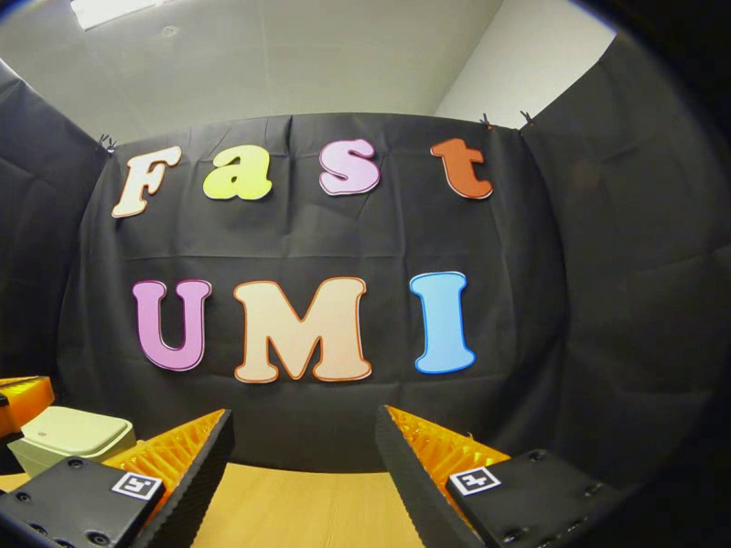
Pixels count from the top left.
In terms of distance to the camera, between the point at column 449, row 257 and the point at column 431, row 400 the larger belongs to the point at column 449, row 257.
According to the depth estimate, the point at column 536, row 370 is 71.8 centimeters from the camera.
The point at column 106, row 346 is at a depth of 61.5 centimeters.
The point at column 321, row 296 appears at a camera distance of 74.4 centimeters.
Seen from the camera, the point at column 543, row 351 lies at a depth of 73.2 centimeters.
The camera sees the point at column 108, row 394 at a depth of 57.2 centimeters.
